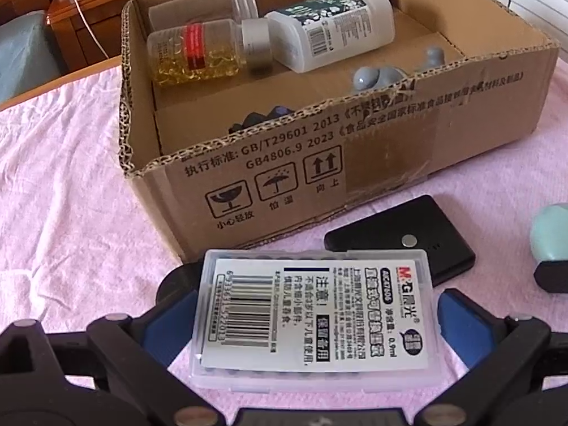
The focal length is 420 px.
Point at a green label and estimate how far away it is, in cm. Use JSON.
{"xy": [310, 11], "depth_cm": 29.0}
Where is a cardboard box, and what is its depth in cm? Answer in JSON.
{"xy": [210, 187], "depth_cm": 18.6}
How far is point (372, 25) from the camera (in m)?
0.297
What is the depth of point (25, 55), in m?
0.635
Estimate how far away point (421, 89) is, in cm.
19.7
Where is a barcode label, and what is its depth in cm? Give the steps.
Pixel: (247, 304)
Edge pixels: (220, 307), (273, 313)
Apparent span = sqrt((273 - 220)^2 + (313 - 307)^2) = 53 px
True span: about 1.9 cm
Depth = focal length * true span / apparent span = 420 * 1.9 / 53 = 15.1 cm
